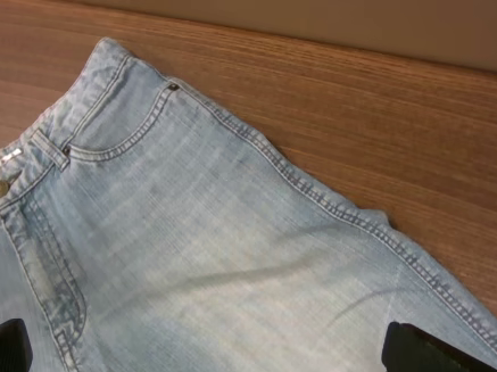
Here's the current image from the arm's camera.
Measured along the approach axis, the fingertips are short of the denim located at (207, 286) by 16.8cm.
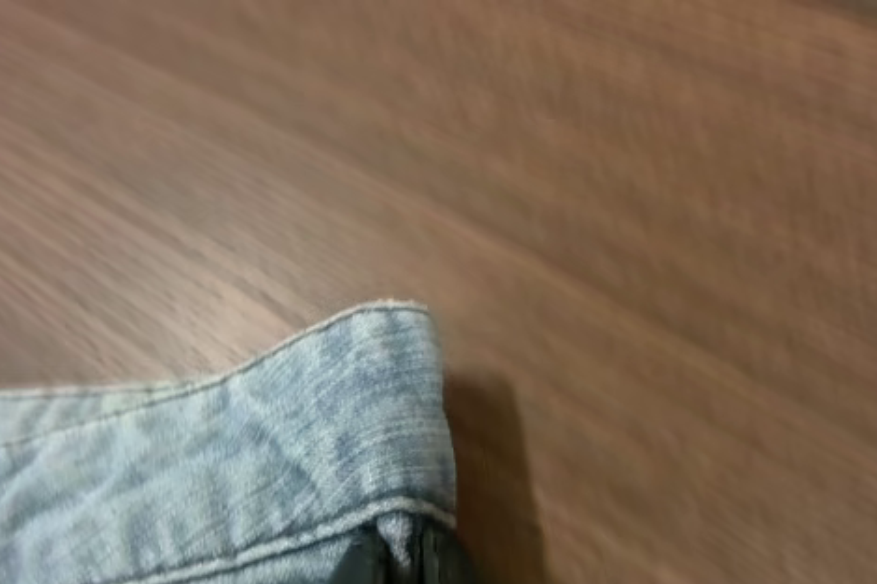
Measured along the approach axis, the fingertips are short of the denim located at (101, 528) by 3.3cm.
